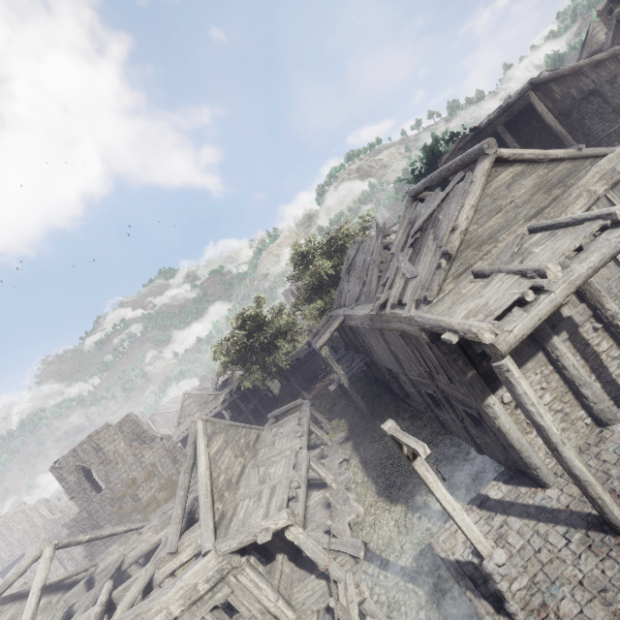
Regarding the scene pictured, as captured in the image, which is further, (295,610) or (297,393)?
(297,393)

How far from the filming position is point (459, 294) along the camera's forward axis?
8.77m

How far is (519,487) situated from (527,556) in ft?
6.63

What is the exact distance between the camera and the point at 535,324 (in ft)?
22.3

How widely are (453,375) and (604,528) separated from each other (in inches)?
173

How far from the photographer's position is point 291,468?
12.2 m

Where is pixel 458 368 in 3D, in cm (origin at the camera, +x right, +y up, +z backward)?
(416, -164, -866)

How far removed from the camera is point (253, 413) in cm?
3950

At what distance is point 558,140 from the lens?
22125 millimetres

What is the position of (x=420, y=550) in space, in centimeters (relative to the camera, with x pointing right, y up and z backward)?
(389, -843, -1086)

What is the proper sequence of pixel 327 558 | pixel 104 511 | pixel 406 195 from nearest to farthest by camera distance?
pixel 327 558
pixel 104 511
pixel 406 195

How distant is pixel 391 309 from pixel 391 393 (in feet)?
30.9

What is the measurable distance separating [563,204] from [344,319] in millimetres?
11007

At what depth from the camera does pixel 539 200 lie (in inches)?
379

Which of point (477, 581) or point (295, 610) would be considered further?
point (295, 610)

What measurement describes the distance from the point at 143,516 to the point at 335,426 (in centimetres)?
1784

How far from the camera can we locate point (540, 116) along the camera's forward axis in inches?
872

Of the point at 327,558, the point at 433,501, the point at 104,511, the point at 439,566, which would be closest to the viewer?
the point at 327,558

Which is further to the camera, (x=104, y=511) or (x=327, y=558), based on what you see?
(x=104, y=511)

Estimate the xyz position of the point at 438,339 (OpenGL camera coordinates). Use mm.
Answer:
(3646, -839, -8805)

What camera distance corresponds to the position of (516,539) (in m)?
7.93

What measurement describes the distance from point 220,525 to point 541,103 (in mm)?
29366

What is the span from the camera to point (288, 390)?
37156 mm
